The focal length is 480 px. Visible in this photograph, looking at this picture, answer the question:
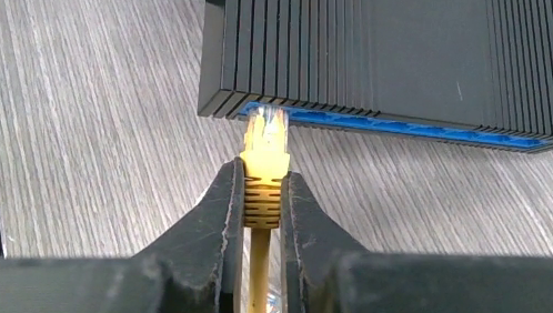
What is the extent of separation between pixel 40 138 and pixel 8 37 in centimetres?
6.8

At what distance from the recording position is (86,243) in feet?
0.72

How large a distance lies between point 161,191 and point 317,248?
150 mm

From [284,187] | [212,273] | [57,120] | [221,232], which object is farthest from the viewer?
[57,120]

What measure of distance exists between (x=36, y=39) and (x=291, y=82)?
0.19 m

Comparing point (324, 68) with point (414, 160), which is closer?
point (324, 68)

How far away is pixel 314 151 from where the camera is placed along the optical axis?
22.2 cm

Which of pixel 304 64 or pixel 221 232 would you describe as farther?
pixel 304 64

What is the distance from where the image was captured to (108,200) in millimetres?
224

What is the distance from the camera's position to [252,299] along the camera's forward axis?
0.440ft

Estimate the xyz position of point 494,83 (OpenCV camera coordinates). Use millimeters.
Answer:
(74, -25, 162)

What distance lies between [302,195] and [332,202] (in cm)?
9.8

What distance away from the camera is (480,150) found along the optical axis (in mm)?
215

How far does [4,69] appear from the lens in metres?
0.25

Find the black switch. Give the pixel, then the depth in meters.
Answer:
[423, 37], 0.156 meters

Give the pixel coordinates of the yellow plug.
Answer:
(264, 149)

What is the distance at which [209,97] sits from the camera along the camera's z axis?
5.46 inches

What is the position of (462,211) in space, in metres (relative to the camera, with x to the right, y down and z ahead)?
(0.080, 0.023, 0.208)

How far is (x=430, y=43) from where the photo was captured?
15.6 cm
